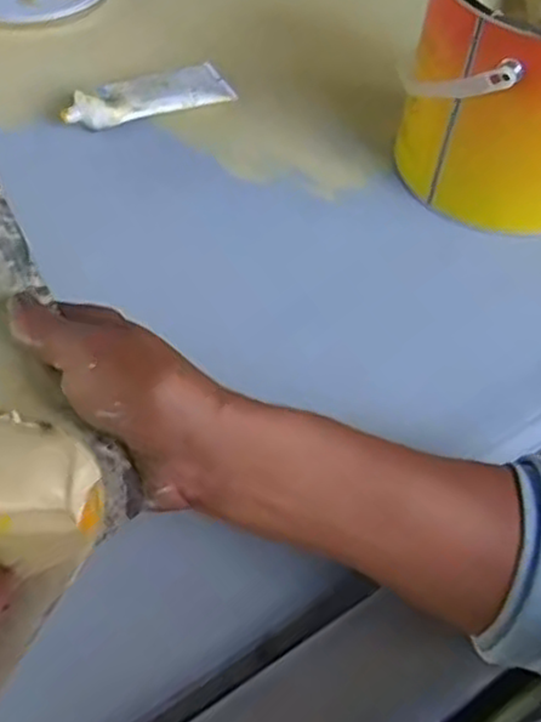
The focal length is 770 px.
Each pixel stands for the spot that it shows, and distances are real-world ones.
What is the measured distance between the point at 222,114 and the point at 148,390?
1.249ft

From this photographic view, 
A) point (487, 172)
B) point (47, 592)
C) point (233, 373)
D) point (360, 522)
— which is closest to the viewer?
point (47, 592)

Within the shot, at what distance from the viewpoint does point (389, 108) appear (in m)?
0.639

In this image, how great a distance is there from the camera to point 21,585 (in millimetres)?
311

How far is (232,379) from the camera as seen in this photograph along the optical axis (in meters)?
0.601

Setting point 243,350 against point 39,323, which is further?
point 243,350

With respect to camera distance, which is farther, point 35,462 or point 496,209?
point 496,209

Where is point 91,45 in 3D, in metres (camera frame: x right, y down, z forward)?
(-0.162, -0.285, 0.672)

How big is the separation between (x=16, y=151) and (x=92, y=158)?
60 mm

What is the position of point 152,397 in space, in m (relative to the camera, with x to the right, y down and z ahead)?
(-0.049, 0.014, 0.326)

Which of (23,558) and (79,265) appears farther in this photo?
(79,265)

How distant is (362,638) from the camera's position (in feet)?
1.396

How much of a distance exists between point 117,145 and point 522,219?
32.1 centimetres

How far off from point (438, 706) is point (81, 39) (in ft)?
1.937

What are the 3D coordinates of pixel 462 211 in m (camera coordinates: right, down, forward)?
(0.148, -0.115, 0.582)

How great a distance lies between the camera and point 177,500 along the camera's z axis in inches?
13.49

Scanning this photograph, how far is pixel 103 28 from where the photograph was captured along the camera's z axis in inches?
26.95

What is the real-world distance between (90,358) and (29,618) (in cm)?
9.9

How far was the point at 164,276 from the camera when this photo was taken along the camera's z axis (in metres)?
0.603

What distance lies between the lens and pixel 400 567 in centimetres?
35.5

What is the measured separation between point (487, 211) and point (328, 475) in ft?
1.046

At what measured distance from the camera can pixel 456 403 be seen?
0.542 metres

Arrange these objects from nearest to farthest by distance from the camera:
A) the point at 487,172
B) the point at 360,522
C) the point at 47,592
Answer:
the point at 47,592 < the point at 360,522 < the point at 487,172
